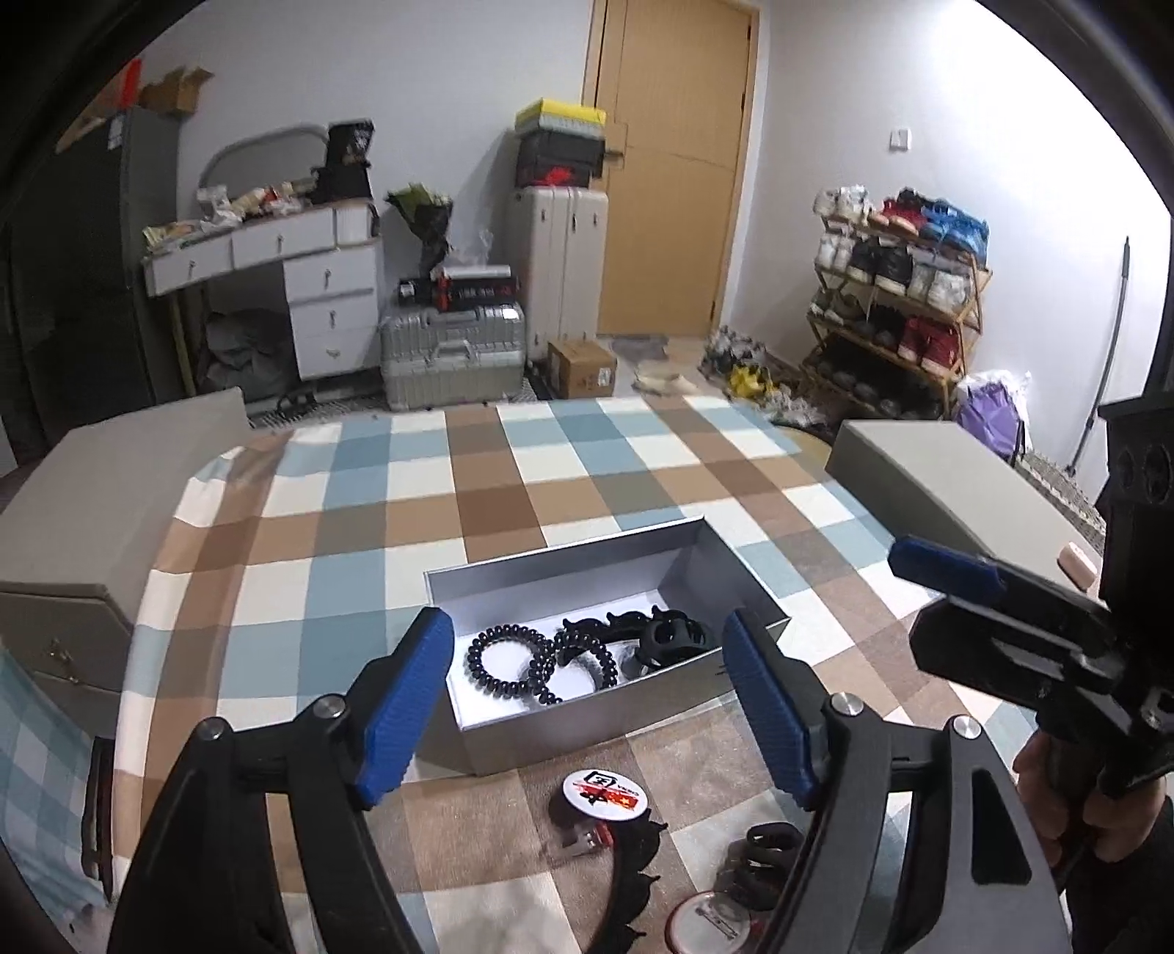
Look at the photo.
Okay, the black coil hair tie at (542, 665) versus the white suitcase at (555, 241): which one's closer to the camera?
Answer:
The black coil hair tie
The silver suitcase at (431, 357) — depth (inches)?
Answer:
51.7 in
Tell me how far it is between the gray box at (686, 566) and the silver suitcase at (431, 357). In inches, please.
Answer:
49.3 in
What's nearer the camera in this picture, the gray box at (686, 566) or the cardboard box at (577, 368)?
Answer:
The gray box
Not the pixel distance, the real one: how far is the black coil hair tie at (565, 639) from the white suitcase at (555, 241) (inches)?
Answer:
59.4 in
